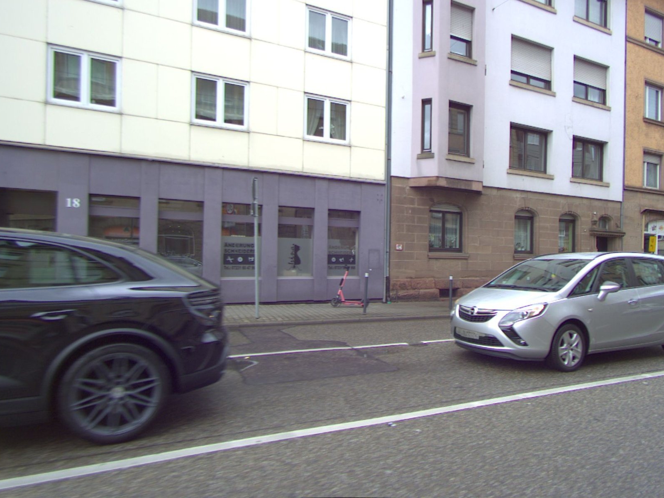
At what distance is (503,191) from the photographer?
1561cm

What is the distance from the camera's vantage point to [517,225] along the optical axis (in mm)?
16662

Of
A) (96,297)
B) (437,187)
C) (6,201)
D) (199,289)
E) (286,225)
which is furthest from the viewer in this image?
(286,225)

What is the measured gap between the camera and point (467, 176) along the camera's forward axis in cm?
1404

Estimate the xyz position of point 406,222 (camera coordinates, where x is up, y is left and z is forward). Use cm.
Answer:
(86, -256, 1383)

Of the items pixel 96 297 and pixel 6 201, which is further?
pixel 6 201

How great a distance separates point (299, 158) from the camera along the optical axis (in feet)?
40.3

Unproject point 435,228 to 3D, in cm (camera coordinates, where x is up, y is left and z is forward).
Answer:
(74, -386, 1503)

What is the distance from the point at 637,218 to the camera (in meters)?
18.9

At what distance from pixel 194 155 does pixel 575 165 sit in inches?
714

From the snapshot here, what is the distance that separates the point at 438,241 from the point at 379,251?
2.70m

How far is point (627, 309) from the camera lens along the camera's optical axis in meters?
5.91

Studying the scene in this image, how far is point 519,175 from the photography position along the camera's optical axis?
15.8 metres

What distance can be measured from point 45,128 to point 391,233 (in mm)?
9711

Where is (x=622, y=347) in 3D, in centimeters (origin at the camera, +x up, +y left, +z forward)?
(-161, -491, 670)

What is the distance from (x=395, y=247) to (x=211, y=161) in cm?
631

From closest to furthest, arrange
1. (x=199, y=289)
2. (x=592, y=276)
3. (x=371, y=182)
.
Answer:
1. (x=199, y=289)
2. (x=592, y=276)
3. (x=371, y=182)

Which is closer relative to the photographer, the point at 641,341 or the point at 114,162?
the point at 641,341

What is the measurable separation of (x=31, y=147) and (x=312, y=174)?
6890mm

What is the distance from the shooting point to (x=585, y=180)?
1723 centimetres

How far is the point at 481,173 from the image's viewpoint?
49.4 feet

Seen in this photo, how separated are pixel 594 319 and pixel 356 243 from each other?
8019mm

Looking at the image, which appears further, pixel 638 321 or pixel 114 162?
pixel 114 162
